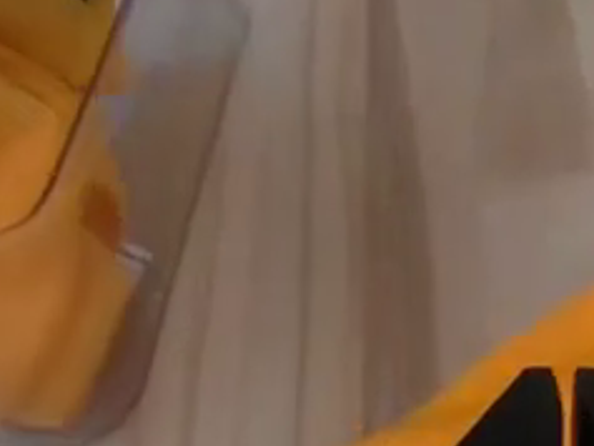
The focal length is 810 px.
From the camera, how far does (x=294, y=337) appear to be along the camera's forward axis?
0.975 ft

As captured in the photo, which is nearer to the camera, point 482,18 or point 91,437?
point 91,437

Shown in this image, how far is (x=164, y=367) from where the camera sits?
309mm

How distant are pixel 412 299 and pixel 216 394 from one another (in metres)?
0.076

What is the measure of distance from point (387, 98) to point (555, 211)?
0.092 metres

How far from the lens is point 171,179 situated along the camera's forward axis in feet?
1.172

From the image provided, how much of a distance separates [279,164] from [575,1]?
0.477 ft

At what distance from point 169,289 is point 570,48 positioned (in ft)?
0.616

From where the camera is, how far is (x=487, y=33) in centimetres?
34.7

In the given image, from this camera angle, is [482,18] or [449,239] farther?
[482,18]

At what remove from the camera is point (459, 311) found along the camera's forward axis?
0.279m

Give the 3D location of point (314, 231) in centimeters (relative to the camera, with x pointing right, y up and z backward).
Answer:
(0.8, -0.4, -31.9)

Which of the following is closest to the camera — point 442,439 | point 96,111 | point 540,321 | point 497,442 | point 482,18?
point 497,442

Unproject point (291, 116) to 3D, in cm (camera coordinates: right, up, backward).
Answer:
(-0.1, 4.4, -35.5)

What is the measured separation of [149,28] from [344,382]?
213 mm

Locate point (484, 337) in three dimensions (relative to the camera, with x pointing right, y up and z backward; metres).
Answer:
(0.063, -0.039, -0.270)

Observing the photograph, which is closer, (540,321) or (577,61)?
(540,321)

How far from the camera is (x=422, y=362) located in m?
0.274

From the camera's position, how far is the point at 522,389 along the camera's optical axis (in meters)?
0.092

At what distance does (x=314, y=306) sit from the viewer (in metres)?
0.301

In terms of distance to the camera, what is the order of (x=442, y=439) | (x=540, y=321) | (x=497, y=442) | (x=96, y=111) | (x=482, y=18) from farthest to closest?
(x=482, y=18), (x=96, y=111), (x=540, y=321), (x=442, y=439), (x=497, y=442)

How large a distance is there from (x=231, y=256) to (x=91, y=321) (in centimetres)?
5.5

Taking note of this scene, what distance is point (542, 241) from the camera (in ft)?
0.927
